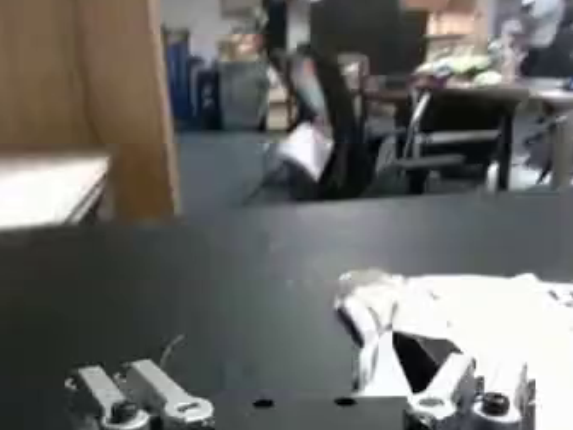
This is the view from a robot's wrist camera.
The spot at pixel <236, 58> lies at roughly 6265 mm from the camera.
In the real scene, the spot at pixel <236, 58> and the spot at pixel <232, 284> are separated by 6069 mm, point to point.
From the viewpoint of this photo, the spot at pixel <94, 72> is 1321 mm away.
